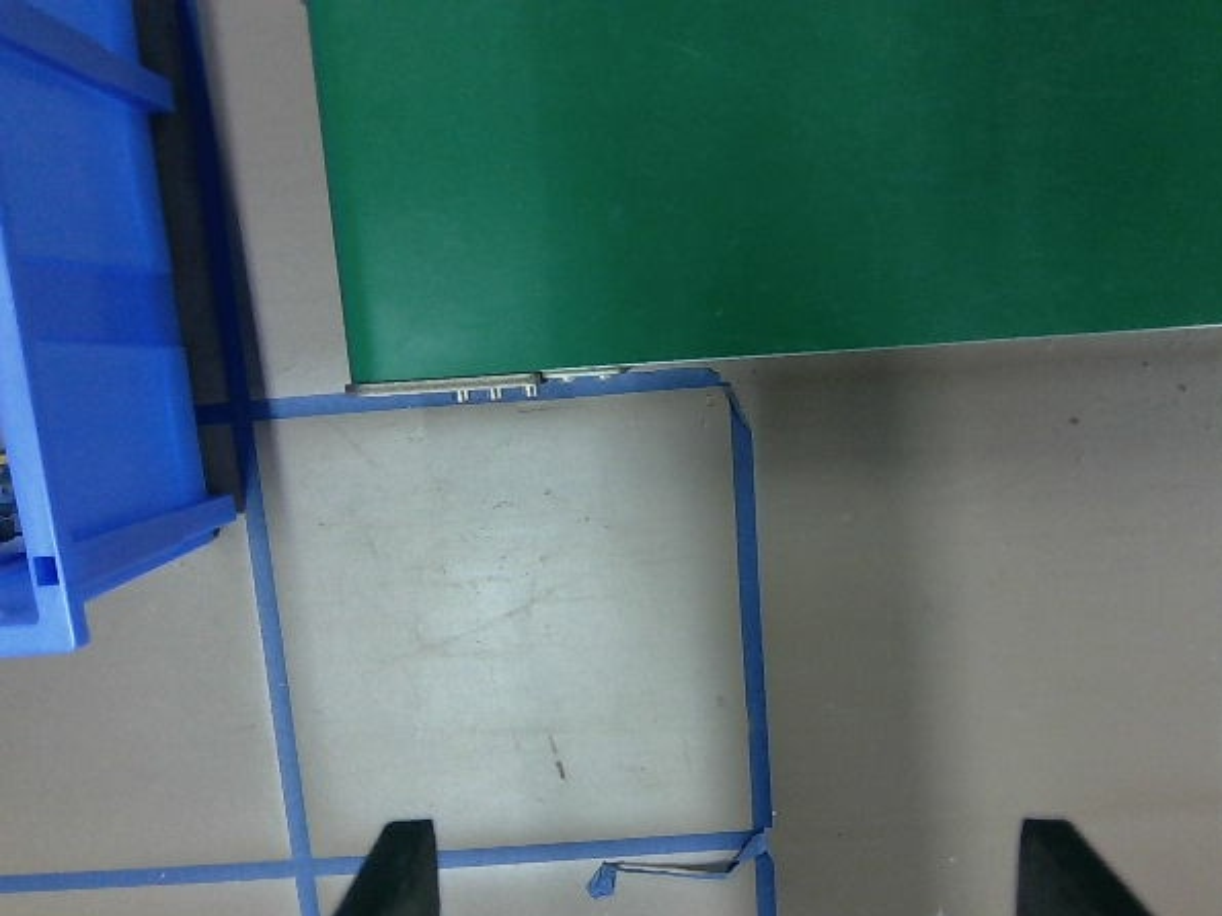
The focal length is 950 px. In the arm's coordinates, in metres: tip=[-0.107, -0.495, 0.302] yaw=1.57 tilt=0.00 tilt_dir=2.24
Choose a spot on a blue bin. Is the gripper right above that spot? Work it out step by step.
Blue bin: pixel (97, 426)
Spot straight below the gripper: (690, 543)
Error right in the picture ≈ -0.233 m
Error up in the picture ≈ 0.065 m
Picture right, in the arm's axes = (cos(yaw), sin(yaw)) = (cos(1.57), sin(1.57)) = (0.001, 1.000)
Picture up, in the arm's axes = (-sin(yaw), cos(yaw)) = (-1.000, 0.001)
Move = error right × picture right + error up × picture up = -0.233 × (0.001, 1.000) + 0.065 × (-1.000, 0.001) = (-0.065, -0.233) m
New position = tip + move = (-0.107, -0.495) + (-0.065, -0.233) = (-0.172, -0.728) m
Distance to move = √((-0.065)² + (-0.233)²) = 0.242 m
Lined up (within 0.02 m)? 0.242 ≥ 0.02, so no
